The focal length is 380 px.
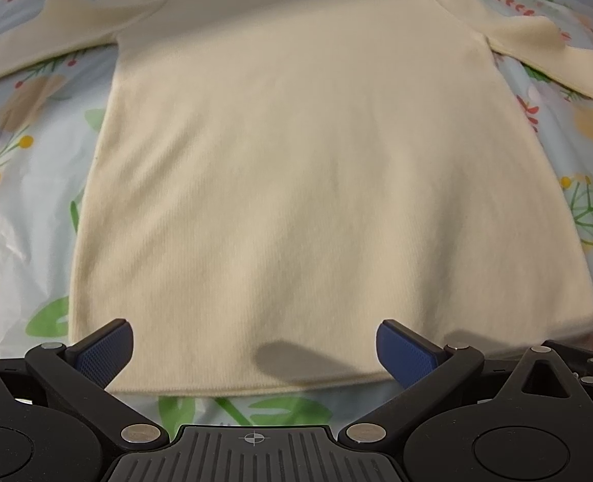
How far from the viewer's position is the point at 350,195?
9.78 inches

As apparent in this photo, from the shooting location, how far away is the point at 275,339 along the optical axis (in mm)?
206

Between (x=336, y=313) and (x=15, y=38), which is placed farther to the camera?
(x=15, y=38)

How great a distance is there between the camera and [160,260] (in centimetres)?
21.9

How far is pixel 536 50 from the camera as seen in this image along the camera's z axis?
1.176 ft

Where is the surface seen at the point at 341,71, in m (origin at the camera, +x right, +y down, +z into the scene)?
(0.041, -0.143, 0.301)

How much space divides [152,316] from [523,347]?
23.7cm

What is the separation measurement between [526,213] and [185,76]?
0.296m

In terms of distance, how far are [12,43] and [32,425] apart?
46.4cm

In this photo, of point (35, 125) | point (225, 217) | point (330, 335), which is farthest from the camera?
point (35, 125)

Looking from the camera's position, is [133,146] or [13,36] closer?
[133,146]

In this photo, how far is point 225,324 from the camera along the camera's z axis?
0.679 ft

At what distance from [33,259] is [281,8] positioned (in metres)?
0.326

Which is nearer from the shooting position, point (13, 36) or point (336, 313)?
point (336, 313)

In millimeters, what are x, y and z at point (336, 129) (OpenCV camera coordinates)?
(30, -81, 272)

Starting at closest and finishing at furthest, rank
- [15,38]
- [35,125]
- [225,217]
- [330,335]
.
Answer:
[330,335]
[225,217]
[35,125]
[15,38]

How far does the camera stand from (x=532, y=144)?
292 mm

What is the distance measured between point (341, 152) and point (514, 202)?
0.468ft

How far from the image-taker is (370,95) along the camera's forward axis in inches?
11.46

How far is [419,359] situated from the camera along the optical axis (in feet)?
0.371

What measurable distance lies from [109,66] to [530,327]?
406 millimetres

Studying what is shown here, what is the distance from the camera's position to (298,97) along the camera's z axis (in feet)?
0.928

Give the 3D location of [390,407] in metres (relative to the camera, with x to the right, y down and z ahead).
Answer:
(0.020, 0.034, 0.072)
